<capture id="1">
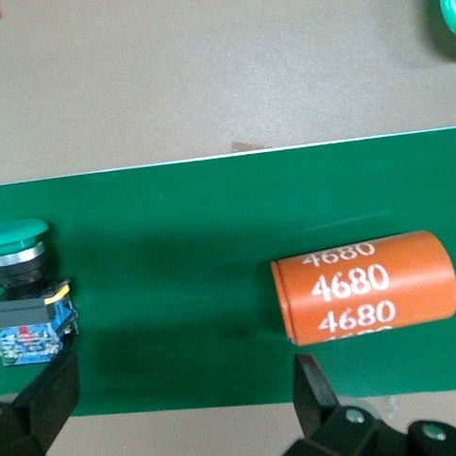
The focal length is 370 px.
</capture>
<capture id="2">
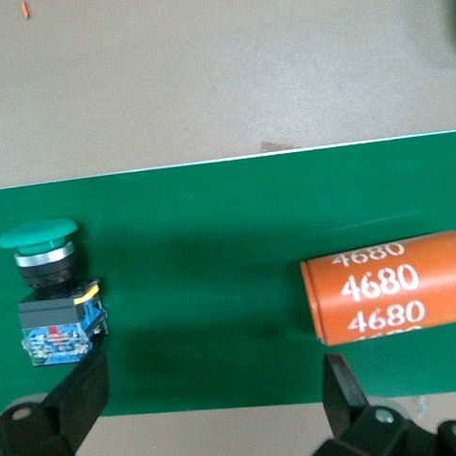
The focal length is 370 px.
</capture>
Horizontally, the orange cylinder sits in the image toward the right.
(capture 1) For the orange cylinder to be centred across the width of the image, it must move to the left.
